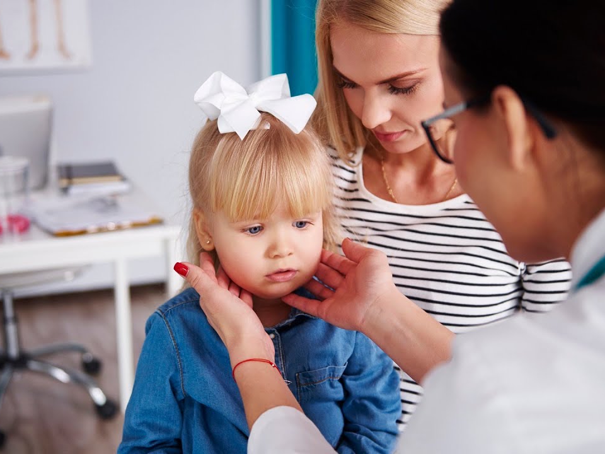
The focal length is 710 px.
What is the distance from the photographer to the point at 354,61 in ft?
4.40

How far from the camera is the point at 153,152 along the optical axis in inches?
163

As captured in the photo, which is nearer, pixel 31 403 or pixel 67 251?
pixel 67 251

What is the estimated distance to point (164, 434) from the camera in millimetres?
1233

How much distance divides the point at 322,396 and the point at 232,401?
17 centimetres

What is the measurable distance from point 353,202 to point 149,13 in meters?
2.83

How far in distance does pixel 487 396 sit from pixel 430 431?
0.08 metres

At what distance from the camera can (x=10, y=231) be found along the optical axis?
246 centimetres

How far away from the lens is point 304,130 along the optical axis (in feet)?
4.44

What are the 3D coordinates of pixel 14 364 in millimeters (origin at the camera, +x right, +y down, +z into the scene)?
(-1251, 599, 3071)

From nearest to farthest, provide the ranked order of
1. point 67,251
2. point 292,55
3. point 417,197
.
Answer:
point 417,197
point 67,251
point 292,55

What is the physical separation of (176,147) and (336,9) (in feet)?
9.51

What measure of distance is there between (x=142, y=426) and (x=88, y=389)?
1.97 meters

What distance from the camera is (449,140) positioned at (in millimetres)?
1464

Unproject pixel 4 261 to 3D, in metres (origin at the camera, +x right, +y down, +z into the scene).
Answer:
(-0.99, 0.12, 2.35)

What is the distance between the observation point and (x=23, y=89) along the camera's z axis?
3.82 m

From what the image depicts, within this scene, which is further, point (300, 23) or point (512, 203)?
point (300, 23)

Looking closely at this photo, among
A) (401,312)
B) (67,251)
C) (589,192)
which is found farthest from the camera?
(67,251)

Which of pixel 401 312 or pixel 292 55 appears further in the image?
pixel 292 55

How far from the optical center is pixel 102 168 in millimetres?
3065

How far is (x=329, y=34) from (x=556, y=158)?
2.58 ft

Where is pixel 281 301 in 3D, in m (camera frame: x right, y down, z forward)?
(-0.04, 0.15, 1.40)

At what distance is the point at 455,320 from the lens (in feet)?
4.48
